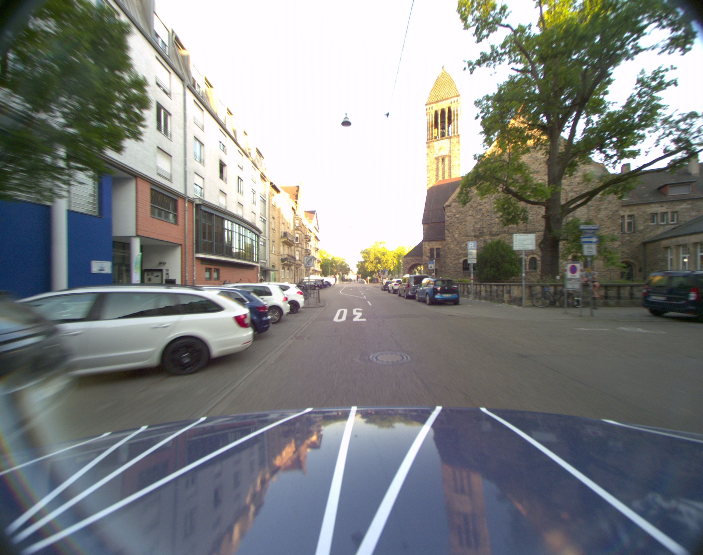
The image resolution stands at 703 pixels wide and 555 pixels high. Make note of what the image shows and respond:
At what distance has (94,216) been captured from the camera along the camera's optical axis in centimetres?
1272

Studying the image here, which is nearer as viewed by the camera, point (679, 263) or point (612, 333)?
point (612, 333)

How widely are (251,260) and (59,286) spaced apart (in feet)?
55.4

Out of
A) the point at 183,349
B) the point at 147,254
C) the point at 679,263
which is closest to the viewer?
the point at 183,349

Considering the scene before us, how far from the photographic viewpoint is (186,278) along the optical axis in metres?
18.0

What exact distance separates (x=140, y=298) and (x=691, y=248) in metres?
35.6

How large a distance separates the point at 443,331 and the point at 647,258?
106ft

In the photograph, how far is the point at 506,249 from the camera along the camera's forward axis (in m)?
26.4

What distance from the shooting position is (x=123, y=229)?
14.1 meters

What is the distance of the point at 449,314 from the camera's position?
1129 centimetres

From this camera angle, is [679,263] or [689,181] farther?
[689,181]

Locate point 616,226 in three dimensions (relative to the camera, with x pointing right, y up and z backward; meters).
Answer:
(26.32, 4.97, -24.57)

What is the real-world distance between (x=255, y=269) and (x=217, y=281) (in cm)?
877

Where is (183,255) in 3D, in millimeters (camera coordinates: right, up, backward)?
(-11851, 1518, -17886)

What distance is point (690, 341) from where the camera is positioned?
6200 millimetres

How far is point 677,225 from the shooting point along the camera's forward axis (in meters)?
24.4

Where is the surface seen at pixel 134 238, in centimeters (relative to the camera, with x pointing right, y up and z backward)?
(-1210, 215, -1424)

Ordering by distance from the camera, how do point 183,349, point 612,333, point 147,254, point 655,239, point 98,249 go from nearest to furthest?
point 183,349
point 612,333
point 98,249
point 147,254
point 655,239

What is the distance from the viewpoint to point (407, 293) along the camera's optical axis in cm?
1821

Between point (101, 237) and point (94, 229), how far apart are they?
456mm

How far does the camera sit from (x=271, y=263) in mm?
36709

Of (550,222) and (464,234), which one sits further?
(464,234)

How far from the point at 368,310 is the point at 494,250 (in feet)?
66.0
